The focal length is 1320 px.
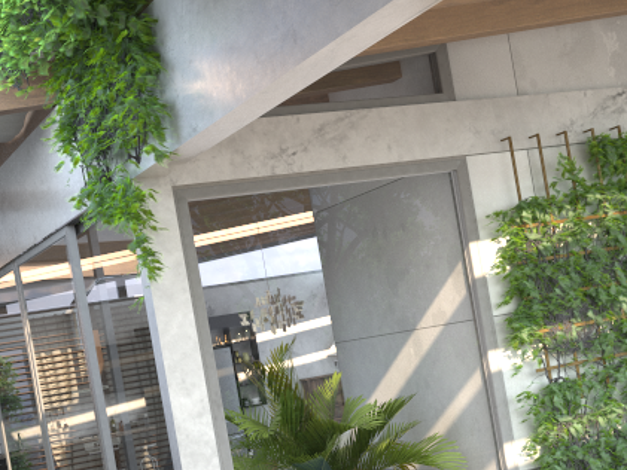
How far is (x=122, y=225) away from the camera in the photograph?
21.2 ft

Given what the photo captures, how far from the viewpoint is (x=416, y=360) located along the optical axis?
24.8 feet

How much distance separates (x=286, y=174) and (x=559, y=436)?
7.29 feet

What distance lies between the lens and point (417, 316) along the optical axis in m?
7.61

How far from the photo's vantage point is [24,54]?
6.91m

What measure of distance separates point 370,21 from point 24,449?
739cm

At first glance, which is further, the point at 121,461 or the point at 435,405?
the point at 121,461

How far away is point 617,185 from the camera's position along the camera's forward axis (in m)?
8.09

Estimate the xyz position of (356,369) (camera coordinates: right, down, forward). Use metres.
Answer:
(0.24, 0.76, 7.41)

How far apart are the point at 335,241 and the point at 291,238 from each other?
0.27 meters

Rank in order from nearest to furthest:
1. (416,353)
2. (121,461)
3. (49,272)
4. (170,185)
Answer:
(170,185) → (416,353) → (121,461) → (49,272)

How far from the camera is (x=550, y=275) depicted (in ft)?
25.6

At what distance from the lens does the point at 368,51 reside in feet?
23.4

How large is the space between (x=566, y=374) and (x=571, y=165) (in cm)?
126

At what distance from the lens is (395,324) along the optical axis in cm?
755

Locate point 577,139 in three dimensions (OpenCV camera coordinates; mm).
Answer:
(1627, -591, 8146)

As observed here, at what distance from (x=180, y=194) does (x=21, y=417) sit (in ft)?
14.3

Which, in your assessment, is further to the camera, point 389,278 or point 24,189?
point 24,189

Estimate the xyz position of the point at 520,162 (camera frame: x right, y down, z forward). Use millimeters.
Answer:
(1254, -436, 8000)

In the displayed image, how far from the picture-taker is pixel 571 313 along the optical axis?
25.7 feet

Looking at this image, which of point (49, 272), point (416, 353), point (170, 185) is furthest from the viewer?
point (49, 272)

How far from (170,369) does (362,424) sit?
117 centimetres

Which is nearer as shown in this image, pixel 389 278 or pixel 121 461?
pixel 389 278
